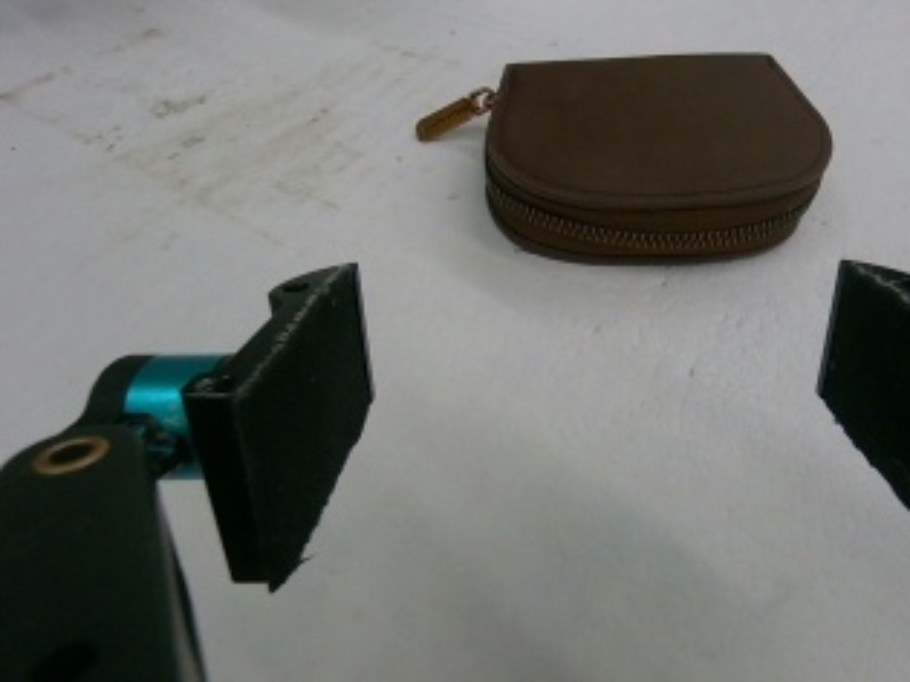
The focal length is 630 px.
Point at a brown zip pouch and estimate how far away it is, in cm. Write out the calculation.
Pixel: (660, 154)
Endpoints: (485, 167), (829, 149)
Size in pixels = √((829 - 485)² + (167 - 149)²) = 344 px
Physical size ≈ 10.3 cm
Distance = focal length × physical size / size in pixels = 630 × 10.3 / 344 = 18.9 cm
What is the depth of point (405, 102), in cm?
25.7
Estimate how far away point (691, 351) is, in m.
0.174
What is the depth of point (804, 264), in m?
0.195
